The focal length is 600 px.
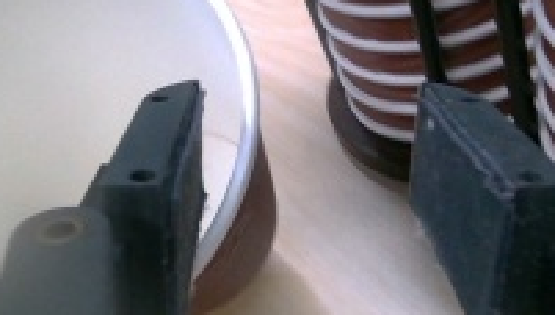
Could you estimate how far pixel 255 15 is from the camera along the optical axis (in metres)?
0.362

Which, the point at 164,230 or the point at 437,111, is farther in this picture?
the point at 437,111

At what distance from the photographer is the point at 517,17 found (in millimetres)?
149

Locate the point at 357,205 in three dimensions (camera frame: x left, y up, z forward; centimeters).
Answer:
(-3.1, -1.8, 23.6)

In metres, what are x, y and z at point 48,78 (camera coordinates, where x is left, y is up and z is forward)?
(0.063, 0.022, 0.160)

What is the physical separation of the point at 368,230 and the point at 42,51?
0.131 m

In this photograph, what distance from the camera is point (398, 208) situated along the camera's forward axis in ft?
0.749

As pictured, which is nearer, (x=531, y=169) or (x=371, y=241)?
(x=531, y=169)

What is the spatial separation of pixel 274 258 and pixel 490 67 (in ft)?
0.340

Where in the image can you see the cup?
(17, 122)

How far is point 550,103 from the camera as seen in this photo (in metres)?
0.156

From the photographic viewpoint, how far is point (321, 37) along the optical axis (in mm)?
251

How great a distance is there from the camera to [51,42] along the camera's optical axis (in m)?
0.155

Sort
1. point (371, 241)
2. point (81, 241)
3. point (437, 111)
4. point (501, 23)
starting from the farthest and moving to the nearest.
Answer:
point (371, 241)
point (501, 23)
point (437, 111)
point (81, 241)

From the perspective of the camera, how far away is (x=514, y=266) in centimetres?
7.8

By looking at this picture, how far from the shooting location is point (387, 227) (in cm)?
22.4

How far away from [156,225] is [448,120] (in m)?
0.048

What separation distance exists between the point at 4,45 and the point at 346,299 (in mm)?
135
